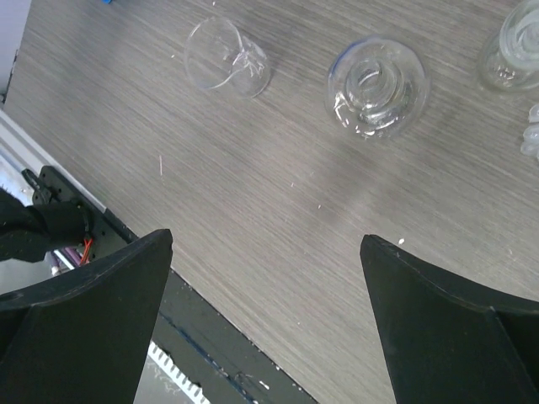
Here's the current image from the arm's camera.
How far forward until the jaws are level with the round flask at 376,86?
Options: 0.22 m | 0.12 m | 0.38 m | 0.65 m
0.12 m
Is the target, the round flask at 376,86, left or right of where the fingers are?
Options: left | right
right
